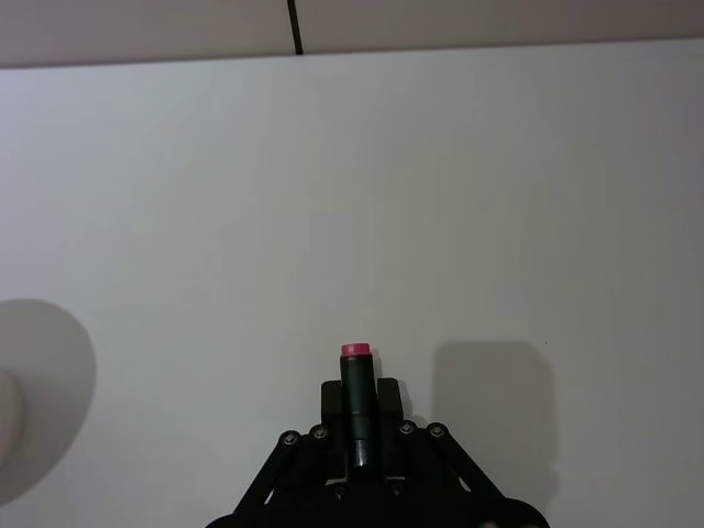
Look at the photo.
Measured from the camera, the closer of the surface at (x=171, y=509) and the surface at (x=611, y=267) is the surface at (x=171, y=509).
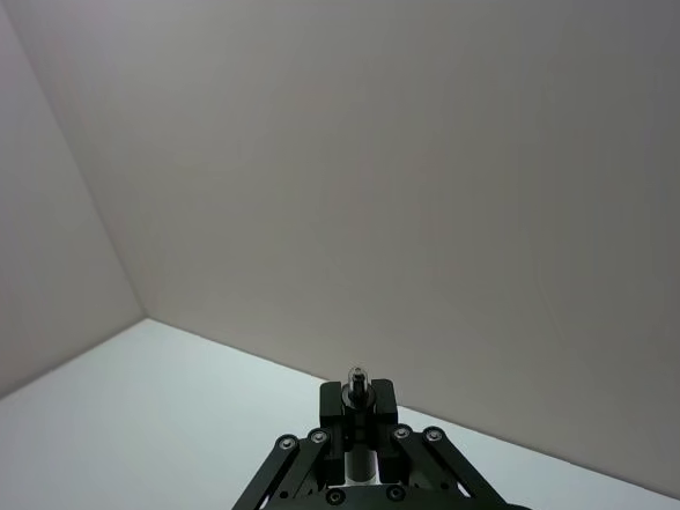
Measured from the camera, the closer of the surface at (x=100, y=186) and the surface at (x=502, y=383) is the surface at (x=502, y=383).
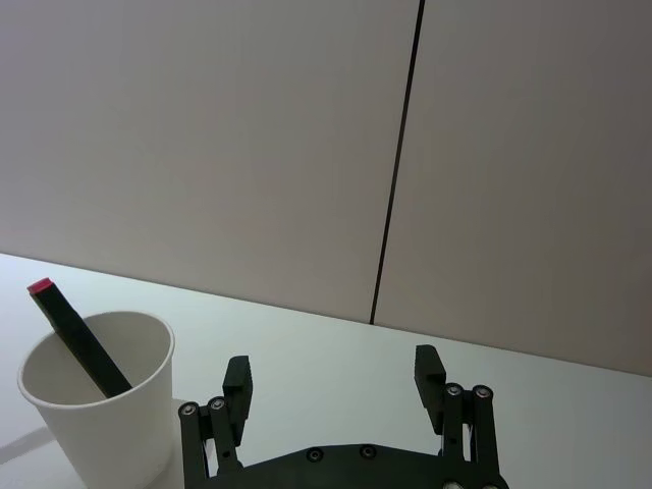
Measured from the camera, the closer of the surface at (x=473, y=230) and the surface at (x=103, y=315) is the surface at (x=103, y=315).
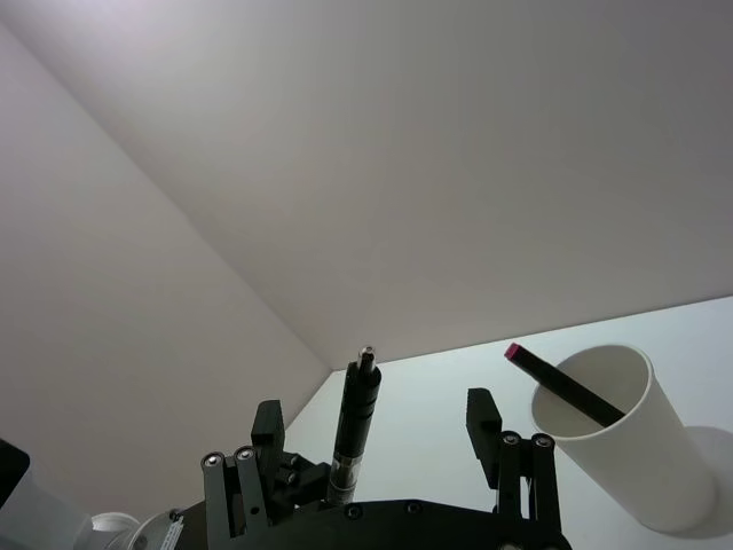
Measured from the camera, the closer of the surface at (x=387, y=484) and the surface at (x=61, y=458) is the surface at (x=387, y=484).
